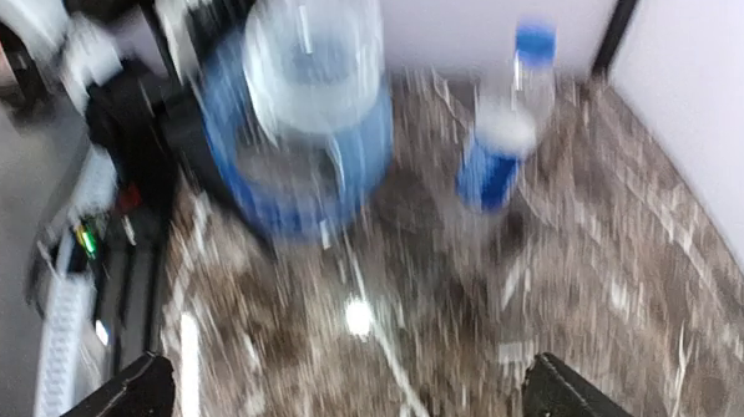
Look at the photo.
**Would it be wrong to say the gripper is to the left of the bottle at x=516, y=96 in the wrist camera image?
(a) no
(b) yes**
(a)

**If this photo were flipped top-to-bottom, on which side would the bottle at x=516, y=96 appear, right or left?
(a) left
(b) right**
(b)

